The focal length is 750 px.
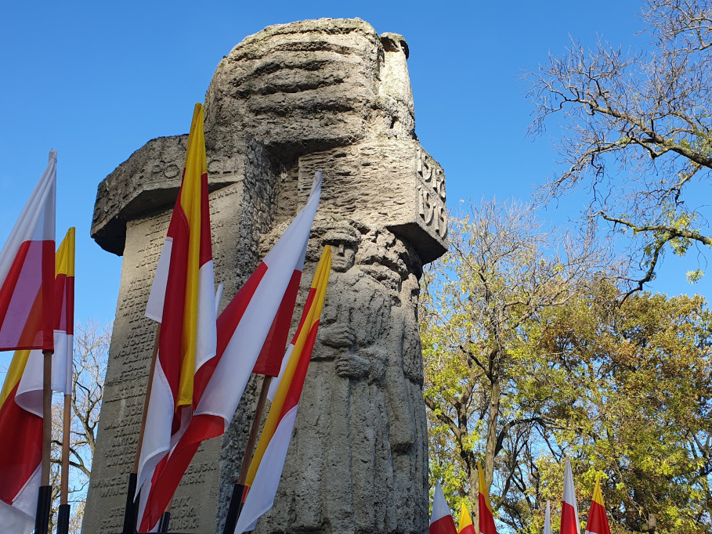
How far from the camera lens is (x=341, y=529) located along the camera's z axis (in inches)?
190

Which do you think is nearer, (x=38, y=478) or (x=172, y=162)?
(x=38, y=478)

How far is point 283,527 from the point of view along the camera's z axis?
16.1 feet

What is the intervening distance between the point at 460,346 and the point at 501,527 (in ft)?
20.3

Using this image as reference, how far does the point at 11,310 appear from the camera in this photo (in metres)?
3.46

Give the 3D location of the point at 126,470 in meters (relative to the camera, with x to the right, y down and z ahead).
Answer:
(-1.64, 1.46, 5.37)

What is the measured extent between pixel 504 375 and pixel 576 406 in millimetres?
1859

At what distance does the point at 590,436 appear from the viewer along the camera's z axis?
16457mm

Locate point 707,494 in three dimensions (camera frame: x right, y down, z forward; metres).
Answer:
(8.15, 5.27, 17.41)

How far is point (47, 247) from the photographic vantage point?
11.8 feet

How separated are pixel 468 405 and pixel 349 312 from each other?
39.2ft

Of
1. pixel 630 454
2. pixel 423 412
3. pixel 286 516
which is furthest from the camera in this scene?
pixel 630 454

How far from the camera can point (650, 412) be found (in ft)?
57.7

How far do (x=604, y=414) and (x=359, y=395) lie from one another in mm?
12468

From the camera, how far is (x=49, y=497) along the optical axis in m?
3.45

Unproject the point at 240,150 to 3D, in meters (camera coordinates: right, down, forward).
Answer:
(-0.92, -0.93, 5.99)

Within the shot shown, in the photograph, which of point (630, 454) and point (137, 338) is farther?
point (630, 454)

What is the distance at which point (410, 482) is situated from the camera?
542 centimetres

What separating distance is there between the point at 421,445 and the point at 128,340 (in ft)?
7.90

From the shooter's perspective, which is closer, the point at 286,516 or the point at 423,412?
the point at 286,516

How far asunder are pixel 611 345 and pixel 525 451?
3882 mm

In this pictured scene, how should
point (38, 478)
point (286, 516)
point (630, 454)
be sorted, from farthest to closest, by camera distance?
1. point (630, 454)
2. point (286, 516)
3. point (38, 478)

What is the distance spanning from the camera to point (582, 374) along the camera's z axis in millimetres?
18630
